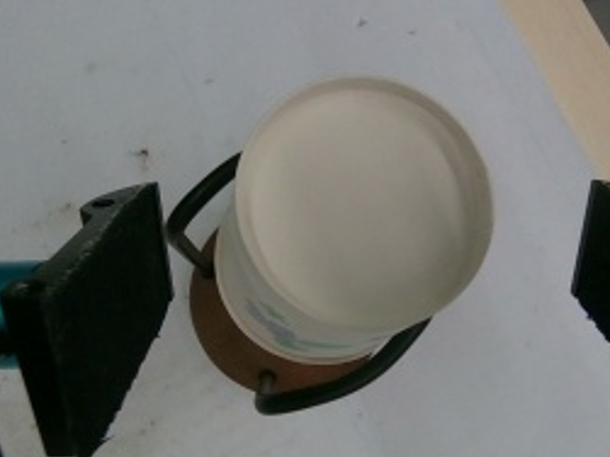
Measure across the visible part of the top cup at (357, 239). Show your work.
Physical span ≈ 5.5 cm
Endpoints: (278, 108), (410, 326)
Span in pixels = sqrt((410 - 278)^2 + (326 - 108)^2) = 255 px
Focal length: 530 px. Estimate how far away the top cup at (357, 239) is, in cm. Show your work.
Distance from the camera = focal length * physical span / span in pixels = 530 * 5.5 / 255 = 11.4 cm
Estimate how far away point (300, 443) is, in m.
0.280
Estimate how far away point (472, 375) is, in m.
0.298
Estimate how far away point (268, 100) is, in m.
0.313
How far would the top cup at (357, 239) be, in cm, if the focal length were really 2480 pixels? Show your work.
Distance from the camera = focal length * physical span / span in pixels = 2480 * 5.5 / 255 = 53.5 cm
